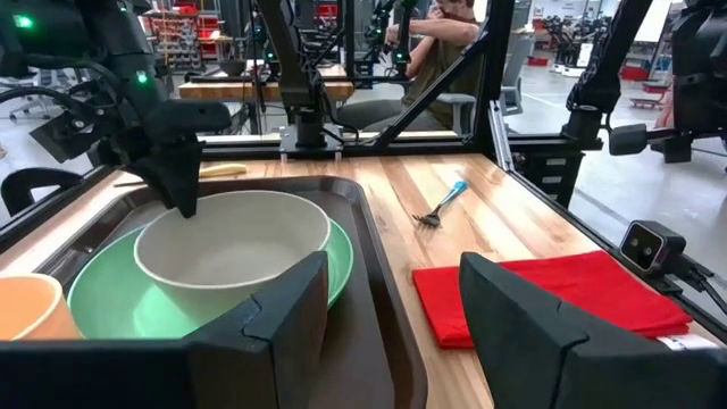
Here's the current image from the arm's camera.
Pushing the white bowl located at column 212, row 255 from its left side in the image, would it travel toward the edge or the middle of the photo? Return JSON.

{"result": "the middle"}

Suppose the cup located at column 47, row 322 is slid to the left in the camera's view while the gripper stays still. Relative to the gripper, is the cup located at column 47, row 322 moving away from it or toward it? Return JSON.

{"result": "away from it"}

